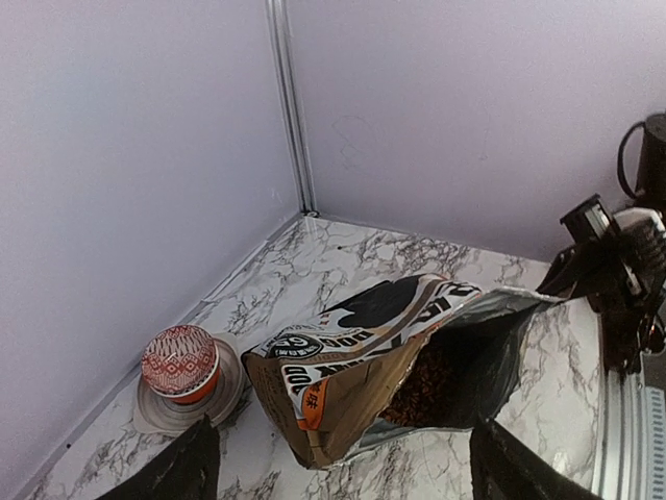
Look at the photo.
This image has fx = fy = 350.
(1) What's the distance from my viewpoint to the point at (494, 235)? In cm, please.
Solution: 74.1 centimetres
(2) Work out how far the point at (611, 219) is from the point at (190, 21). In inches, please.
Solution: 27.5 inches
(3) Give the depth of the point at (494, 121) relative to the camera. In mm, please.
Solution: 610 millimetres
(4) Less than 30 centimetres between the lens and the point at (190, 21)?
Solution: no
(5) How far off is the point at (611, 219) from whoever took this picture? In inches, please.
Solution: 9.0 inches
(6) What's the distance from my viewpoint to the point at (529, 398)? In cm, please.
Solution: 40.9 centimetres
